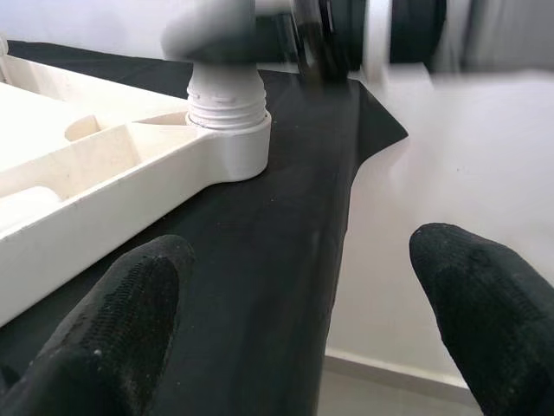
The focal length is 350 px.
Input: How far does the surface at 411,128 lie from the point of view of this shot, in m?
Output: 0.512 m.
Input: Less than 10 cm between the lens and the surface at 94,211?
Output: No.
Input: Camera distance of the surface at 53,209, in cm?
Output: 17.6 cm.
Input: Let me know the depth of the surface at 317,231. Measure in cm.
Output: 25.9 cm.
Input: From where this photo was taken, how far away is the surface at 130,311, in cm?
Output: 6.6 cm.
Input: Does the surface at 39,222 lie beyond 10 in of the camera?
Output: No.
